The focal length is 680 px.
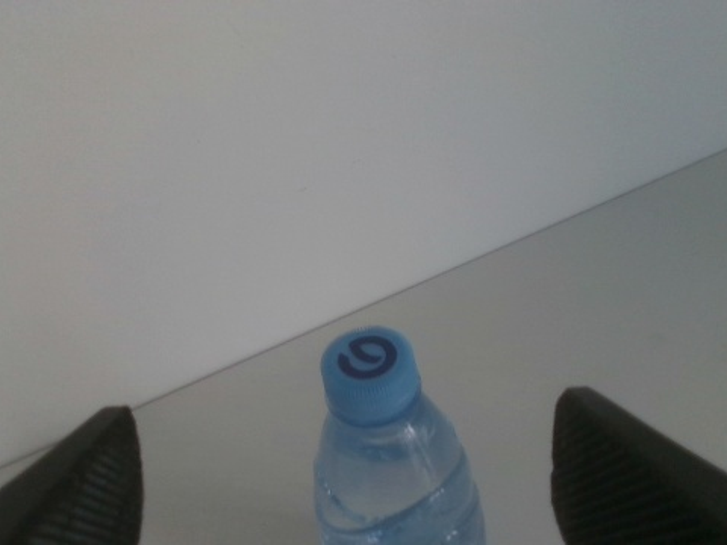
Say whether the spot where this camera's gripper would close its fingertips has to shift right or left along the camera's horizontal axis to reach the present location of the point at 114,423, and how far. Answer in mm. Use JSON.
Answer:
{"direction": "left", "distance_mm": 37}

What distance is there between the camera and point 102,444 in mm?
98

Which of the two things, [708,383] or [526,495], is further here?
[708,383]

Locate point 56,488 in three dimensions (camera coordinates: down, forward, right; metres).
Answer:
(0.027, 0.085, -0.039)

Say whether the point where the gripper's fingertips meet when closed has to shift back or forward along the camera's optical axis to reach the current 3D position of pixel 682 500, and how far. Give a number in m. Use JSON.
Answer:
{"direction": "back", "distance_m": 0.036}

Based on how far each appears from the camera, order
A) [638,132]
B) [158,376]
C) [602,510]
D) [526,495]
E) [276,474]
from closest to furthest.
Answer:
[602,510]
[526,495]
[276,474]
[158,376]
[638,132]

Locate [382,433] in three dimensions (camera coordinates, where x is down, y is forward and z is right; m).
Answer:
(0.051, 0.217, 0.006)

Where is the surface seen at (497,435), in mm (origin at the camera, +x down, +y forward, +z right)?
(92, 391, 76)

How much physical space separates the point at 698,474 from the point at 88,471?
8.0cm

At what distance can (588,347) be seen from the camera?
43.3 cm

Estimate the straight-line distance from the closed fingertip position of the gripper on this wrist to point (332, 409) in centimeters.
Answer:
10.3

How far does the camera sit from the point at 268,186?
40.8 centimetres

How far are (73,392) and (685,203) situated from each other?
45.9cm

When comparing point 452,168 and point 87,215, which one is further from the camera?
point 452,168

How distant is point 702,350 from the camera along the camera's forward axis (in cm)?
41.7

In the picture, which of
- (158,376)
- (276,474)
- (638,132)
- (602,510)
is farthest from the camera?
(638,132)

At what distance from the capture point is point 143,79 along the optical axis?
34.3 cm

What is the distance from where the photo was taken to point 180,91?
355 millimetres

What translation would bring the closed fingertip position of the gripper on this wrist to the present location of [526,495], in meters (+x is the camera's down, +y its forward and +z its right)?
(0.086, 0.240, 0.085)

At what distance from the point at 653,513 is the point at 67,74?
0.323m

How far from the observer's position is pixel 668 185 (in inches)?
21.98

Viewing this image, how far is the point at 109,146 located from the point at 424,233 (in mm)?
222

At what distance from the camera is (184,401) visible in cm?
45.3

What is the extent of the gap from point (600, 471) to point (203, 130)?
31.4cm

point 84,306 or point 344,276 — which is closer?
point 84,306

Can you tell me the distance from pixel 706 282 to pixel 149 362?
0.367 m

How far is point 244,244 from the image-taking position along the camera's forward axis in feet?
1.385
